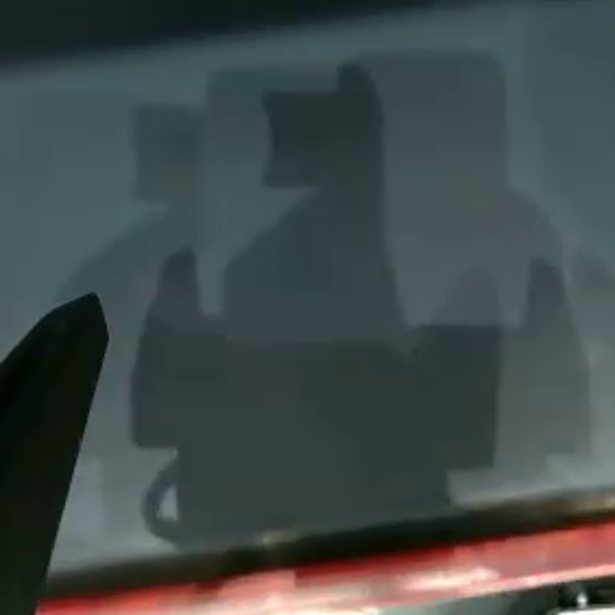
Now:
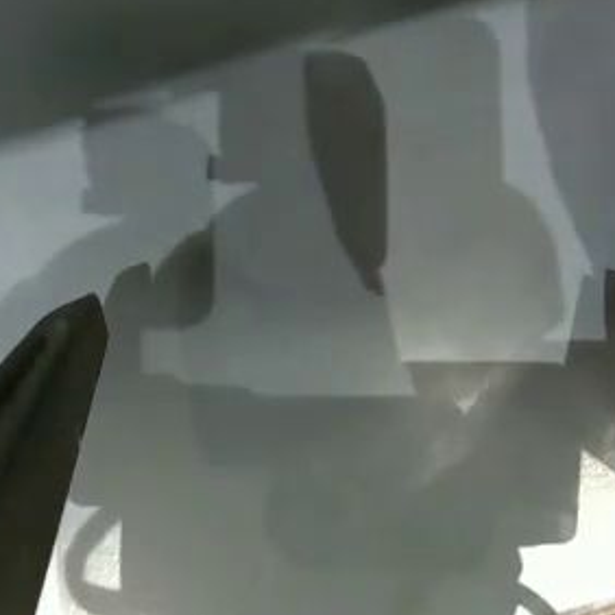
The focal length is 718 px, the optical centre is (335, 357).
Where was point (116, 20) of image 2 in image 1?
out of view
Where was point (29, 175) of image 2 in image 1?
[349, 50]
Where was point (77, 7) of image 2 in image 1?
out of view
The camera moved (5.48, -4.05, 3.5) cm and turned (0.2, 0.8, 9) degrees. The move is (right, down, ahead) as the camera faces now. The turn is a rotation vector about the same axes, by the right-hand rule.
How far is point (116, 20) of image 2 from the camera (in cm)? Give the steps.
In image 1: out of view, so can't triangulate
Depth by eye ~ 15.7 cm
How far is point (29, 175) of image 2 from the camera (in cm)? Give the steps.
In image 1: (349, 50)
Lens distortion: small
Corrected for the turn = (349, 50) rotated by (-0.2, -0.8, -9) degrees = (291, 55)
Disparity in x = 291 - 29 = 262 px
Pixels from centre = 291 - 335 = -44 px
Depth = (focal length * move right - pixels from centre * move ahead) / disparity = (718 * 5.48 - (-44) * 3.5) / 262 = (3934.64 - (-154)) / 262 = 4088.64 / 262 = 15.6 cm
